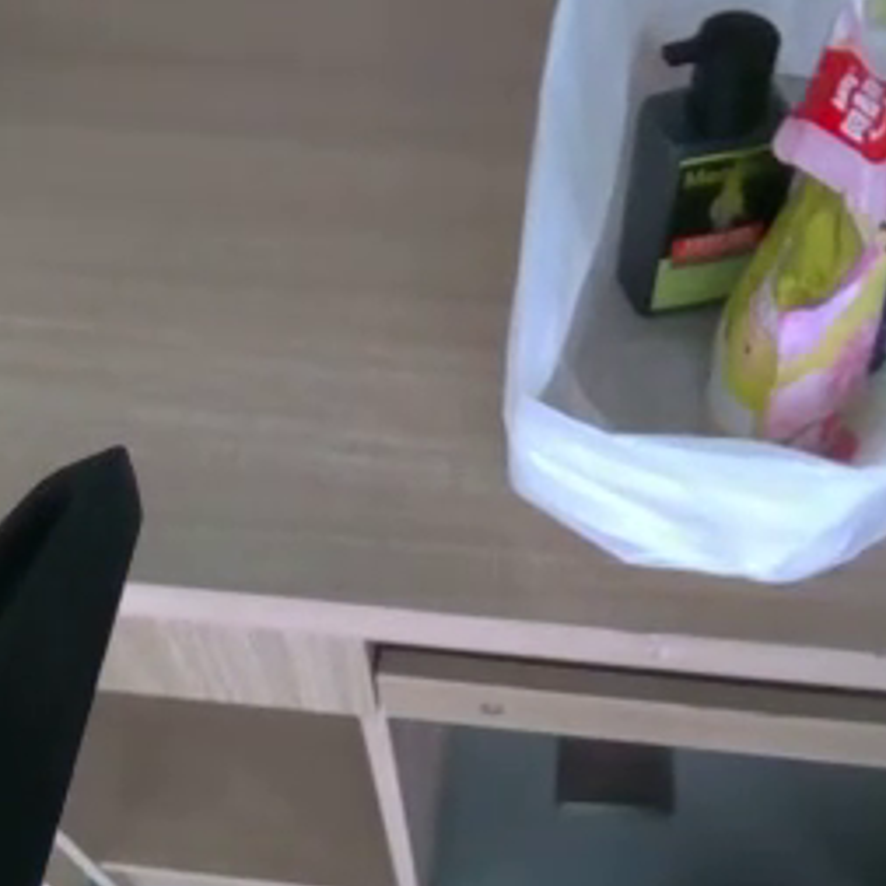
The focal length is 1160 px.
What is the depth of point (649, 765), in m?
1.115
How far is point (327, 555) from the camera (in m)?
0.445
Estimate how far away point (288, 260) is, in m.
0.532
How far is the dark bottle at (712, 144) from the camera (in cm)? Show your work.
Actual size: about 12.3 cm
Opposite edges: (693, 305), (728, 13)
Size in the image = sqrt((728 - 693)^2 + (305 - 13)^2) = 294 px
Depth = focal length * actual size / size in the image = 1160 * 12.3 / 294 = 48.5 cm
